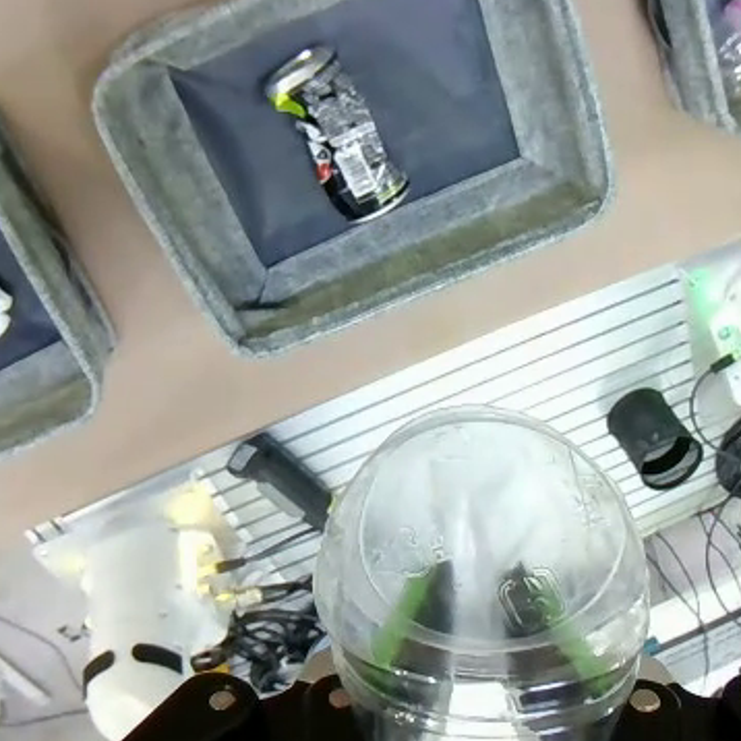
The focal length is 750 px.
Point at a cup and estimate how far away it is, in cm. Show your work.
Pixel: (481, 611)
Edges: (343, 682), (646, 599)
Size in pixels = √((646 − 343)² + (682 − 599)²) = 314 px
Real size ≈ 4.7 cm
Distance from the camera = focal length × real size ÷ size in pixels = 750 × 4.7 ÷ 314 = 11.2 cm
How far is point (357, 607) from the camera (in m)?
0.107
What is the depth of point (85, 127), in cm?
44.1
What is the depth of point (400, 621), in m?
0.103
